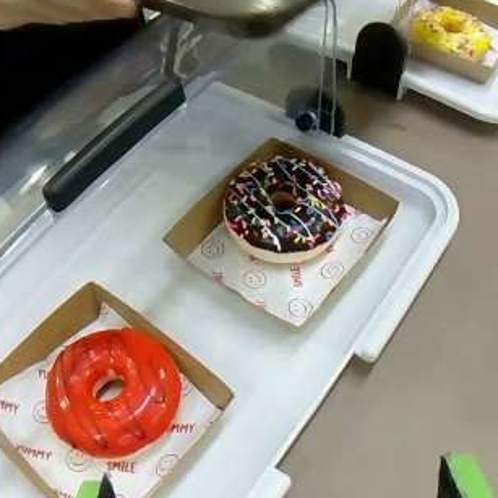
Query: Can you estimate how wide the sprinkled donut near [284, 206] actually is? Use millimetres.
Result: 91 millimetres
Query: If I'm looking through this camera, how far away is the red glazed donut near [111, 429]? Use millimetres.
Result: 358 millimetres
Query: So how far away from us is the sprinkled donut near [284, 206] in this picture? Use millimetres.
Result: 450 millimetres
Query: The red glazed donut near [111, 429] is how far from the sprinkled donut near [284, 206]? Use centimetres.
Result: 21.1 centimetres
